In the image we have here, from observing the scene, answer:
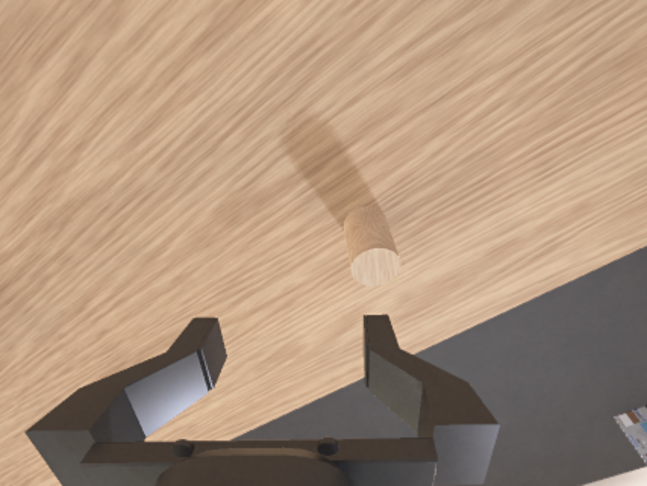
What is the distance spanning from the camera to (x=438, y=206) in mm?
225

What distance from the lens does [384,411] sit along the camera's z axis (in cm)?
192.6

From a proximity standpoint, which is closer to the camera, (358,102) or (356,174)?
(358,102)

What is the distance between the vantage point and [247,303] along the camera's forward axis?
0.903ft

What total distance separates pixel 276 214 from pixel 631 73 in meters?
0.224

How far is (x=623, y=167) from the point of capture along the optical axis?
0.210 meters

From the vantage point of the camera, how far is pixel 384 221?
8.41 inches

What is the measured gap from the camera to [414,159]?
0.665 ft

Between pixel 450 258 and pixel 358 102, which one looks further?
pixel 450 258

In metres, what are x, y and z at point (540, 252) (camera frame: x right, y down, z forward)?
(0.174, 0.007, 0.255)

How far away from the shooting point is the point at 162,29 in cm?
15.9

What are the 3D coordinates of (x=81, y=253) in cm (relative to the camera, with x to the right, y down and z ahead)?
(-16.2, 0.7, 23.8)

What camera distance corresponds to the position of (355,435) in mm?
2098

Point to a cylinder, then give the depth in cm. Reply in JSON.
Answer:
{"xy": [370, 247], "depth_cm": 18.8}

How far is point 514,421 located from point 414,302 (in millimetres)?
2472

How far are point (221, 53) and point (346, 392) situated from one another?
1.843 metres

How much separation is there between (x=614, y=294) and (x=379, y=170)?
5.746ft
